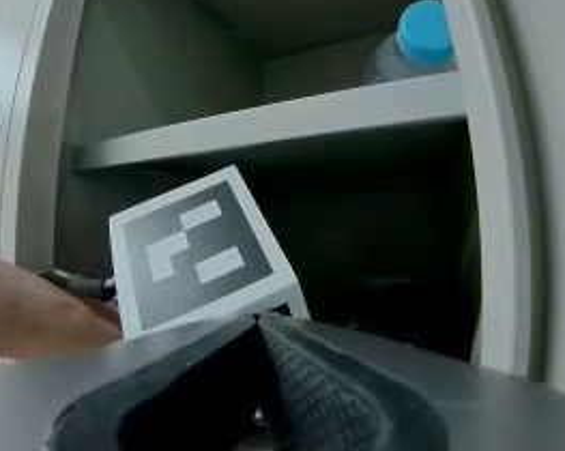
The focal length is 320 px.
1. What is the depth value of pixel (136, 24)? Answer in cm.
That's 27.4 cm.
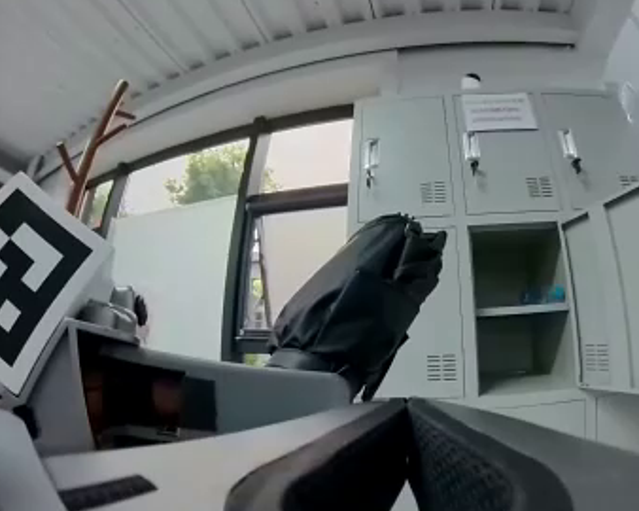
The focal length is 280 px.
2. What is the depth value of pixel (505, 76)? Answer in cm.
That's 120.7 cm.
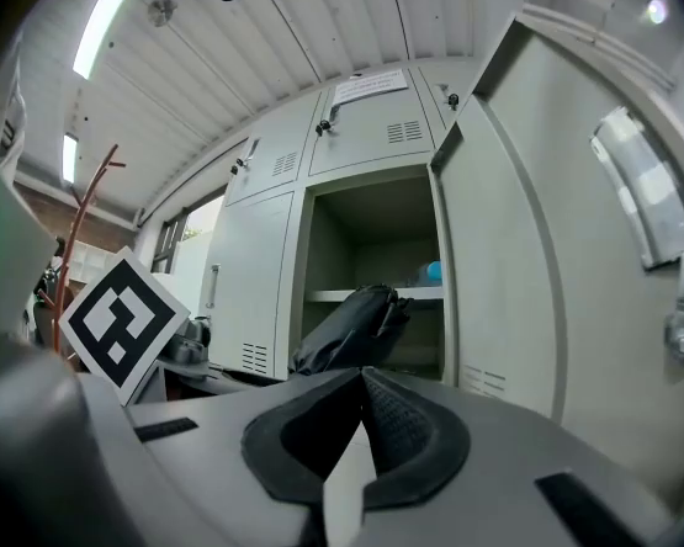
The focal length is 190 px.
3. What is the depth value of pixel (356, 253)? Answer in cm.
That's 73.5 cm.
